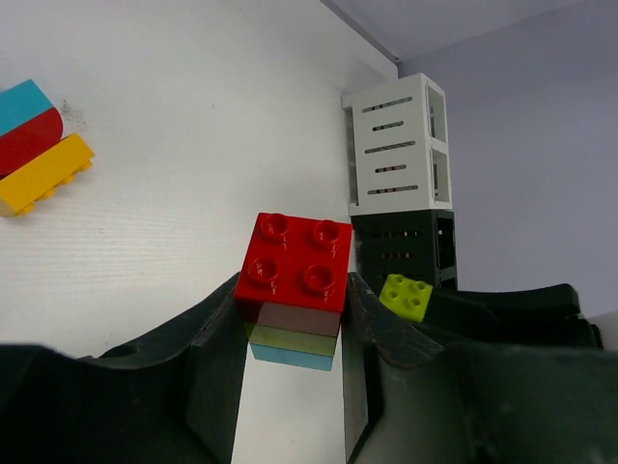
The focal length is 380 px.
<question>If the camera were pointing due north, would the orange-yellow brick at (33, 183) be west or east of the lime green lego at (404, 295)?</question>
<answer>west</answer>
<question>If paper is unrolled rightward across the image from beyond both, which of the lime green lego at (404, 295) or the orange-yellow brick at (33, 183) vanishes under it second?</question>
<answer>the lime green lego</answer>
